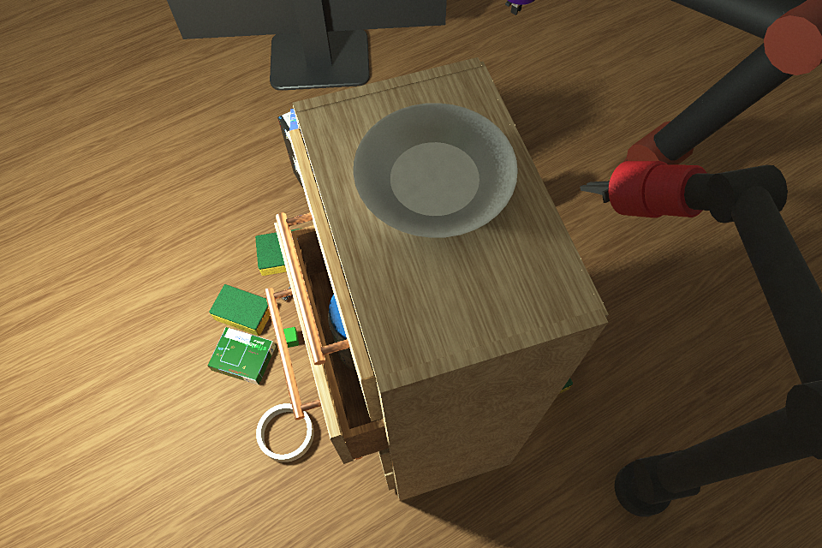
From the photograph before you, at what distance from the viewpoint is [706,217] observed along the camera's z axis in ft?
4.14

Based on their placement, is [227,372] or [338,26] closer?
[227,372]

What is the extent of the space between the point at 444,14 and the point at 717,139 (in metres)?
0.63

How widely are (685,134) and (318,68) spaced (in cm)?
78.4

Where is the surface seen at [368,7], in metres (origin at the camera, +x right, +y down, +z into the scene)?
(-0.087, -0.550, 1.332)

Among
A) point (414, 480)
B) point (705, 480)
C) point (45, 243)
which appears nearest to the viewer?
point (705, 480)

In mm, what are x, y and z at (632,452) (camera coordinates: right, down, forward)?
(364, 294, 1062)

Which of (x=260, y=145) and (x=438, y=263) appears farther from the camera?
(x=260, y=145)

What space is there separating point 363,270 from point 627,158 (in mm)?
913

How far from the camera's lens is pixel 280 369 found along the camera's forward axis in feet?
3.71

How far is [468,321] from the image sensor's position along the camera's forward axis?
516 mm

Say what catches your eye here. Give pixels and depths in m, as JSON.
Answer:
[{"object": "monitor", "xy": [313, 29], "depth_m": 1.341}, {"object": "plate", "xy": [435, 169], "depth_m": 0.577}]

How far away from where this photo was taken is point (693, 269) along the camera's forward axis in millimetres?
1213

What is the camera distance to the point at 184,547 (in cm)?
100.3

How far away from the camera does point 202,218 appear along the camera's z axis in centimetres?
127.2

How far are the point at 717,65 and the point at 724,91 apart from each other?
0.54 meters

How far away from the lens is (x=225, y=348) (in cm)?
112.0

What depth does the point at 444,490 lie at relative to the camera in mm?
1038
